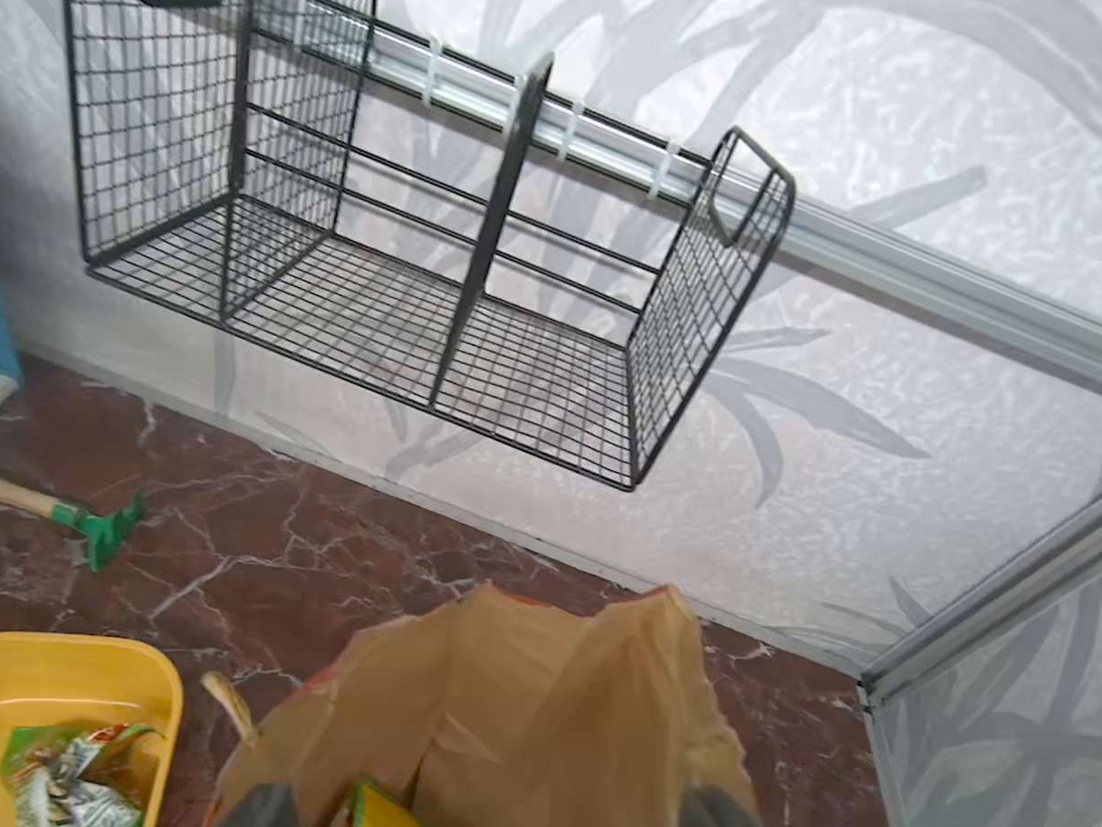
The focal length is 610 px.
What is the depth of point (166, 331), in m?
0.645
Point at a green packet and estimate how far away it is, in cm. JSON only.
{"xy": [65, 771], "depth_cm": 36.9}
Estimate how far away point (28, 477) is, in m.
0.560
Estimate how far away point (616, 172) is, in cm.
41.9
